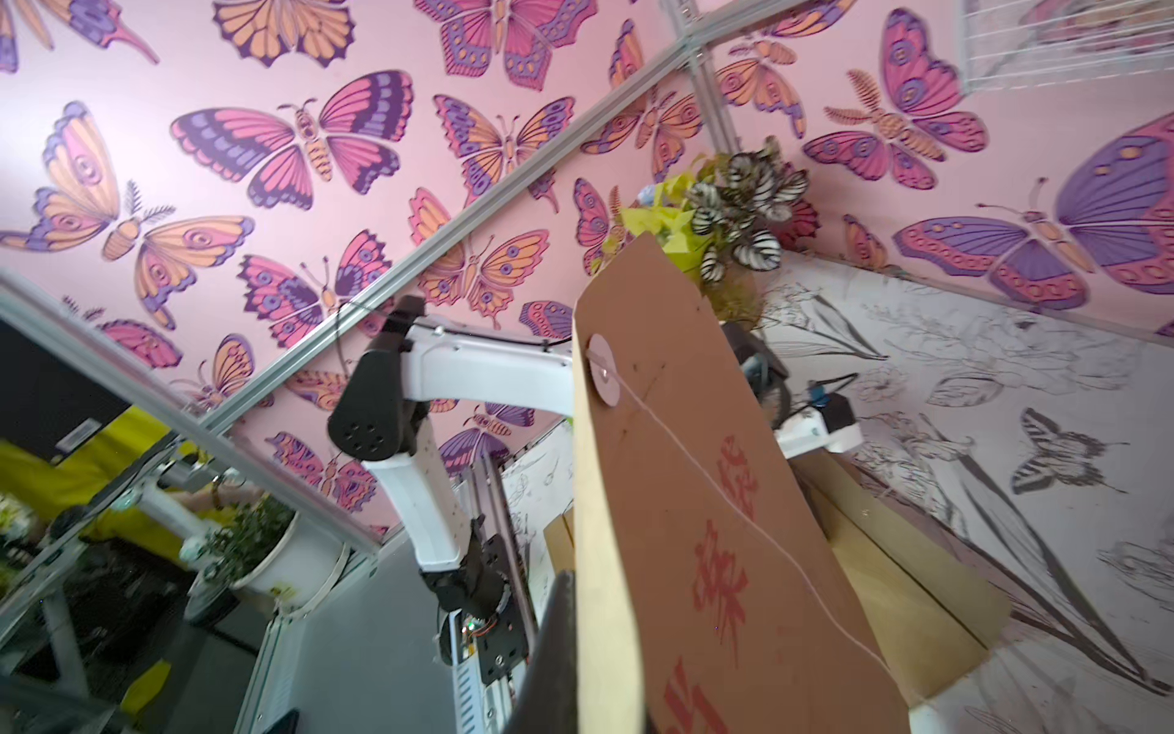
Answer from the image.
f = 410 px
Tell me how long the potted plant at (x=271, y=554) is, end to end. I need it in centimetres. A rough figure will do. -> 22 centimetres or so.
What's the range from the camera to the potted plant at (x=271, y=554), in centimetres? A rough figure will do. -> Around 78 centimetres.
